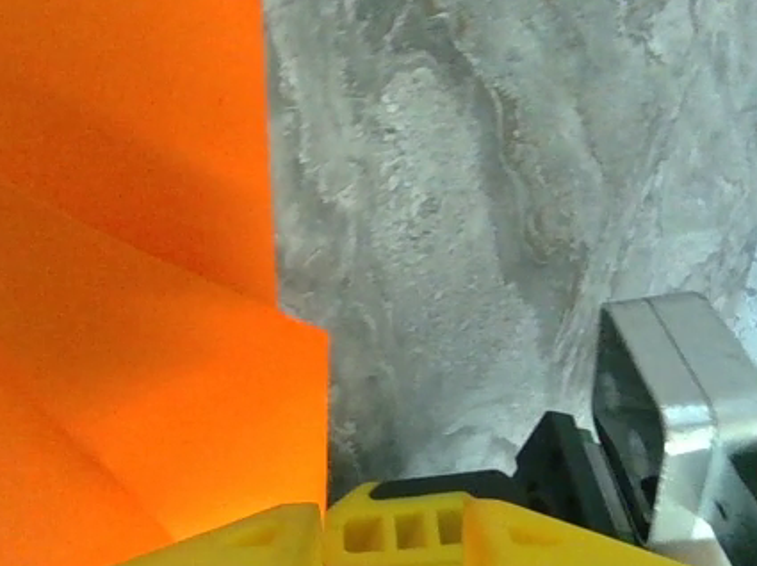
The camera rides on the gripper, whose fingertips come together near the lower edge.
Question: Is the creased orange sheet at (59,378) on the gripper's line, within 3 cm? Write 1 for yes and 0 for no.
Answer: 0

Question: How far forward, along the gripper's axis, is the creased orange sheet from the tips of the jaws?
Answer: 2.7 cm

